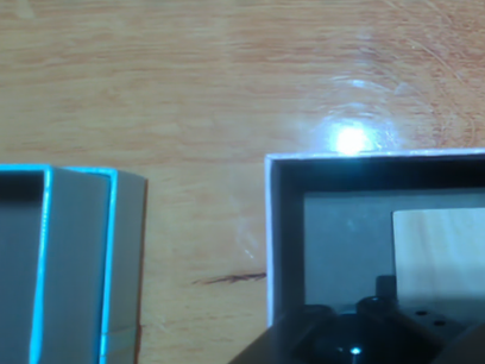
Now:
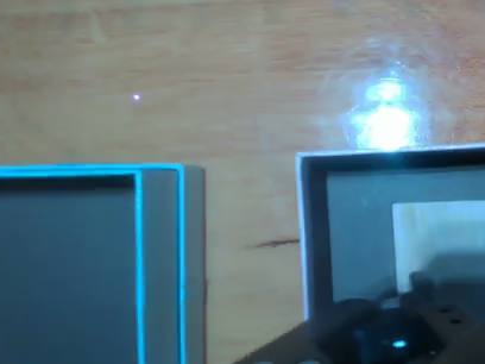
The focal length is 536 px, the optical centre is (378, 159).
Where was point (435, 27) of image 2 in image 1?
[441, 18]
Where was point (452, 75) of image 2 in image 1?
[460, 74]
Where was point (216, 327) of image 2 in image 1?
out of view
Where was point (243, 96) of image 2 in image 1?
[201, 91]
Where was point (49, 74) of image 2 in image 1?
out of view
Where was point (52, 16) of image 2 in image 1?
out of view
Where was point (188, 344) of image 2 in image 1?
out of view
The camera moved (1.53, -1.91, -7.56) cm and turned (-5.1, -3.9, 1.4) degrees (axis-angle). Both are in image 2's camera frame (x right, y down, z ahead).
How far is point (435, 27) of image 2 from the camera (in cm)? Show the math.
Match in image 1: (441, 18)
Lens distortion: small
With the camera's turn undone = (441, 18) rotated by (5.1, 3.9, -1.4) degrees = (476, -38)
Parallax in y = -38 - 27 = -65 px
Pixels from centre = -38 - 159 = -197 px
Depth = (focal length * move down - pixels from centre * move ahead) / parallax = (536 * (-1.91) - (-197) * (-7.56)) / (-65) = (-1023.76 - 1489.32) / (-65) = -2513.08 / (-65) = 38.7 cm
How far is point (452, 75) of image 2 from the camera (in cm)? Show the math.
Match in image 1: (460, 74)
Lens distortion: small
With the camera's turn undone = (460, 74) rotated by (5.1, 3.9, -1.4) degrees = (497, 20)
Parallax in y = 20 - 75 = -55 px
Pixels from centre = 20 - 159 = -139 px
Depth = (focal length * move down - pixels from centre * move ahead) / parallax = (536 * (-1.91) - (-139) * (-7.56)) / (-55) = (-1023.76 - 1050.84) / (-55) = -2074.6 / (-55) = 37.7 cm
